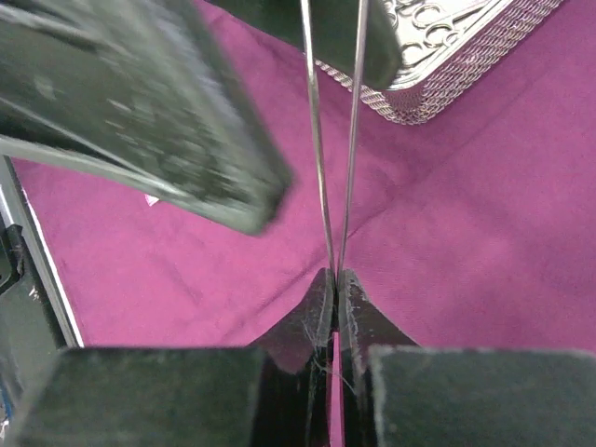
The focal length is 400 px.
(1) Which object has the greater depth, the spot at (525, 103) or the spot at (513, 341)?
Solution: The spot at (525, 103).
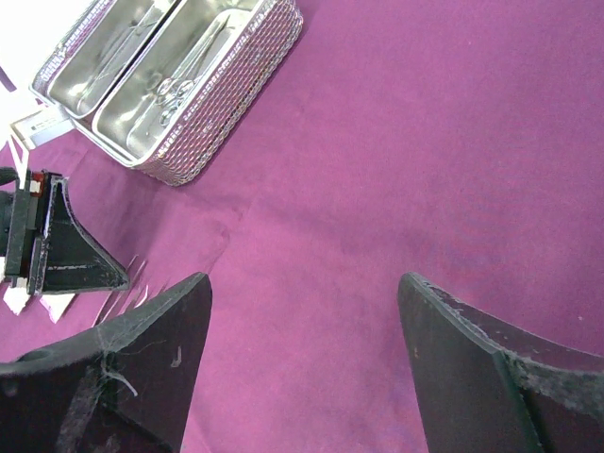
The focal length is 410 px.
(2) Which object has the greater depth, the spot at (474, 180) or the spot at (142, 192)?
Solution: The spot at (142, 192).
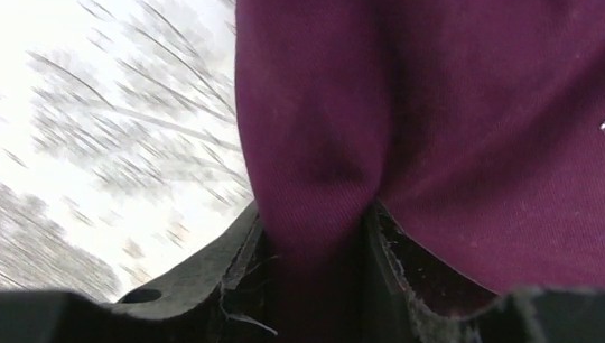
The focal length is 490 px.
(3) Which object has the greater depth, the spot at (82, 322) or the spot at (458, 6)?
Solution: The spot at (458, 6).
